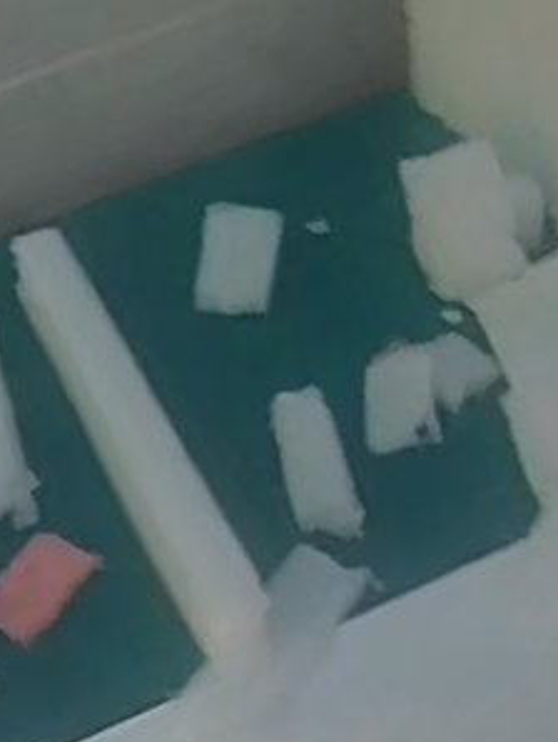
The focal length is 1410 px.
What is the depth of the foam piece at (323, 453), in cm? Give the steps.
Edge pixels: (287, 390), (337, 536)
Physical span ~ 5.9 cm
Apparent span = sqrt((337 - 287)**2 + (536 - 390)**2) = 154 px
Depth = focal length * physical span / apparent span = 1410 * 5.9 / 154 = 54.0 cm
